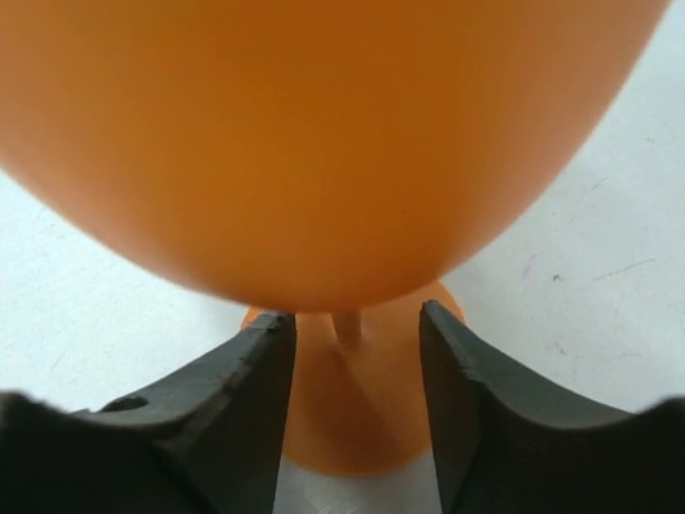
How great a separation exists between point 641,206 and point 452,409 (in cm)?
13.3

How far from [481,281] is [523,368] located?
0.080m

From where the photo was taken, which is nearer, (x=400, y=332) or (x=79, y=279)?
(x=400, y=332)

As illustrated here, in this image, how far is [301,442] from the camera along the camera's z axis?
0.477ft

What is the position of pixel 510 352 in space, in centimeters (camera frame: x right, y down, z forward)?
(5.3, 3.0, 15.7)

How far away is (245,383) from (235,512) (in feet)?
0.067

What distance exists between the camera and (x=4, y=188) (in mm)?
211

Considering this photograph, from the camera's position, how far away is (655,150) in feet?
0.645

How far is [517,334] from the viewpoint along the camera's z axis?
160mm

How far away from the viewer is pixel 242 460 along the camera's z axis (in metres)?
0.087

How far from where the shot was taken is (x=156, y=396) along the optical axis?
79 millimetres

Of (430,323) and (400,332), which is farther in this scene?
(400,332)

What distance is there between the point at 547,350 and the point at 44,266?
0.587 ft

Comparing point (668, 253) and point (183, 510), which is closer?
point (183, 510)

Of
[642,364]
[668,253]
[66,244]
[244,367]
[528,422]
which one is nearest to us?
[528,422]

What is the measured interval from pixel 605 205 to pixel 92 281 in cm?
19.0

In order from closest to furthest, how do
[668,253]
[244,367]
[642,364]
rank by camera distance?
[244,367] < [642,364] < [668,253]

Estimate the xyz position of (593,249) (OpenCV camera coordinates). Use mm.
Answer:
(89, -3, 174)

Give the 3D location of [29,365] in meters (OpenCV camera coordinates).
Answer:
(-0.102, 0.035, 0.167)

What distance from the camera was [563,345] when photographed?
15.6cm

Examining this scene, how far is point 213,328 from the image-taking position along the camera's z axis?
0.169m

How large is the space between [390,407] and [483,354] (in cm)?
5.7

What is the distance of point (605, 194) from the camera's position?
187 mm
